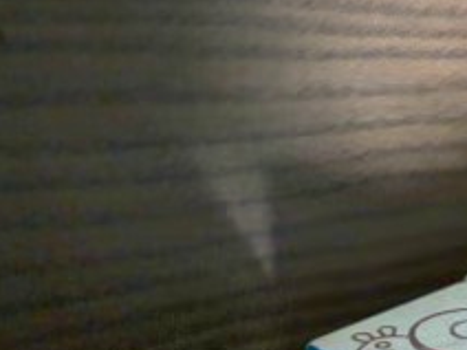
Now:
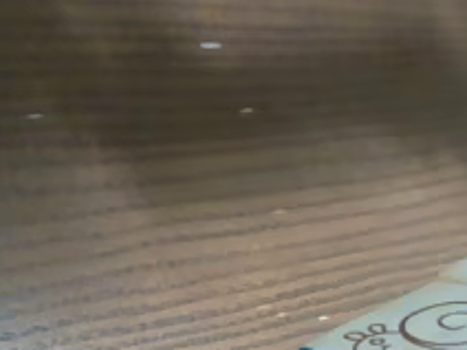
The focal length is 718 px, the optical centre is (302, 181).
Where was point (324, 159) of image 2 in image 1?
out of view
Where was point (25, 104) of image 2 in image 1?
out of view
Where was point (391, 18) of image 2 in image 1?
out of view
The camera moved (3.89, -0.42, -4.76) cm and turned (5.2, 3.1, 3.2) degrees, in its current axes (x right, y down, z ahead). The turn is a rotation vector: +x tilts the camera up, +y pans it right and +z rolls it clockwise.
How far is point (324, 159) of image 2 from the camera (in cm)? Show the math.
In image 1: out of view, so can't triangulate
Estimated depth ~ 18.9 cm
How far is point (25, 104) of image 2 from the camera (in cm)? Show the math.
In image 1: out of view, so can't triangulate
Estimated depth ~ 14.3 cm
